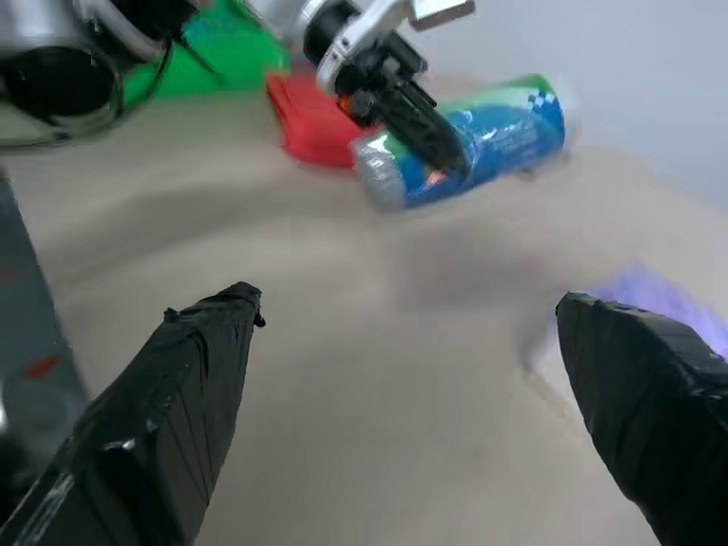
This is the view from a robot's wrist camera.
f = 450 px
I want to know how far the spot at 237,288 is from the camera. Give it in metres. Digits only.
Answer:
0.100
How far does the camera sit from the spot at 131,371? Give it in metres. Digits only.
Answer:
0.064
How far apart, point to point, are the spot at 239,363 and the spot at 131,371? Give it in metres. Digits only.
Answer:
0.027
What's the spatial distance between the spot at 187,469 and the spot at 237,288? Give it in metres. Digits only.
Answer:
0.044
